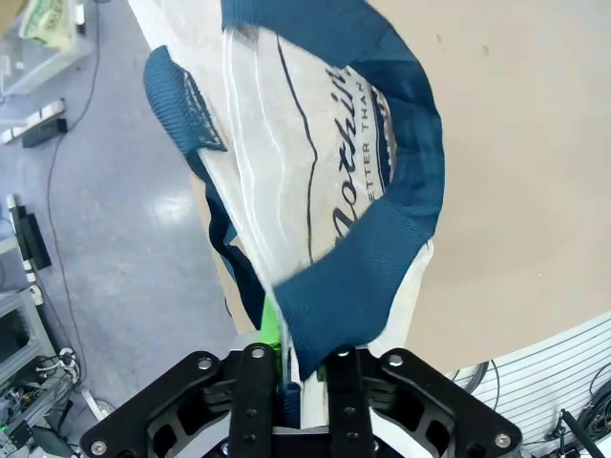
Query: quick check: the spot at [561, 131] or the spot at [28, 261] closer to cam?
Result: the spot at [561, 131]
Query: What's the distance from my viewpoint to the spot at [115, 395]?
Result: approximately 5.4 feet
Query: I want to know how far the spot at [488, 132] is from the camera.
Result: approximately 1.2 feet
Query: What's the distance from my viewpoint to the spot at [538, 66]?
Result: approximately 1.1 feet
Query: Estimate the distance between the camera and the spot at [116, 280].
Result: approximately 4.7 feet
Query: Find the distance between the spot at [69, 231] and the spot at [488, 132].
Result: approximately 5.5 feet
